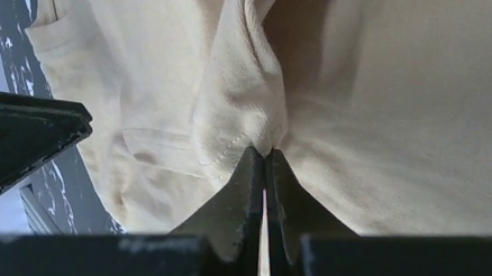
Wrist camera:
With the gripper at the image centre, which of its sides is less likely to bump the tan cloth at pixel x=428, y=61, right or left? -> Left
To centre the tan cloth at pixel x=428, y=61 in the photo, should the camera be panned left or right? -> Right
